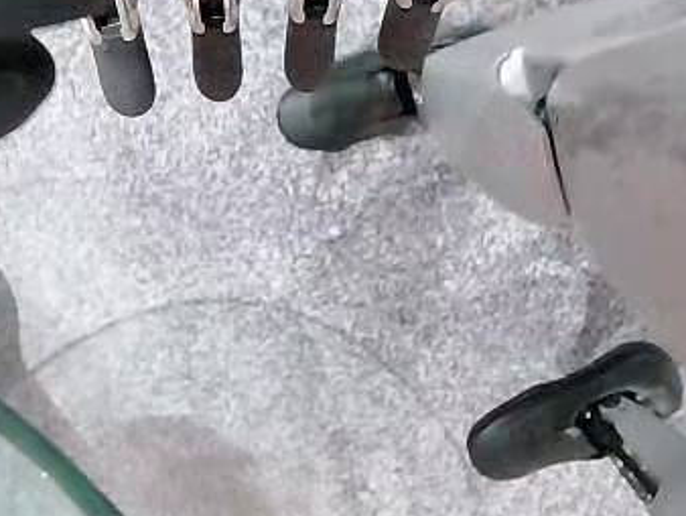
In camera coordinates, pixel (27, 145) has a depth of fifty-six centimetres.
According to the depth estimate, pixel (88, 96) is fifty-five centimetres from the camera.
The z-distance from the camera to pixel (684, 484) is forty-seven centimetres.
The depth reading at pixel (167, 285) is sixty centimetres.
